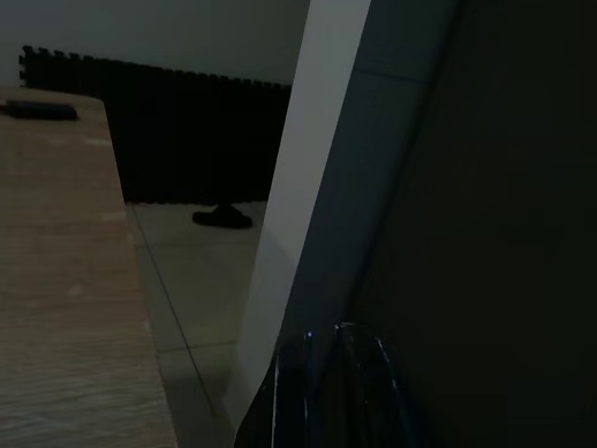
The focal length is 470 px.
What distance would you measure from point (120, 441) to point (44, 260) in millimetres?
164

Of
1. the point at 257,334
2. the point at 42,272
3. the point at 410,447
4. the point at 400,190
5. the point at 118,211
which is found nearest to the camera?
the point at 410,447

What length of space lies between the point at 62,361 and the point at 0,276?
0.094 metres

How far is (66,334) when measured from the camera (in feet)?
0.829

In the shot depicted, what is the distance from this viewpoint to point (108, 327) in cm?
26.5

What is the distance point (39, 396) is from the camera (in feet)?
0.694

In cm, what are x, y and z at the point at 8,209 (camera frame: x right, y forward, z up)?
(-23.4, 36.7, 1.2)

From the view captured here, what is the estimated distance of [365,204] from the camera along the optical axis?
2.308 feet

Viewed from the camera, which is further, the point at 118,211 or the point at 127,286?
the point at 118,211

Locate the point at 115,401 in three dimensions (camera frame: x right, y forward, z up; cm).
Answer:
(-8.9, 21.9, -8.6)

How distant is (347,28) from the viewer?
0.578 m

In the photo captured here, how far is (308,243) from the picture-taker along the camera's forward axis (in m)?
0.700

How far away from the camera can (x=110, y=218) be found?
0.392m

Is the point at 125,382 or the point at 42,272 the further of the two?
the point at 42,272

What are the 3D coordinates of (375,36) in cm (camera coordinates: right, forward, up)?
(9.1, 56.5, 22.5)

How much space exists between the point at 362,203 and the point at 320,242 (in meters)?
0.086

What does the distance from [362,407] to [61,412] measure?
0.616 feet

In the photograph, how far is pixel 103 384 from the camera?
8.92 inches

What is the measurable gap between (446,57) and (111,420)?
0.576m

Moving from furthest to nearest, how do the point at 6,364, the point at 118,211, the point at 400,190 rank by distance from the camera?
the point at 400,190, the point at 118,211, the point at 6,364

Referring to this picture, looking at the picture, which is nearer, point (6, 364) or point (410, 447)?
point (410, 447)

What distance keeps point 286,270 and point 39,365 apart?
0.531 meters

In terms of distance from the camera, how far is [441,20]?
0.590 m
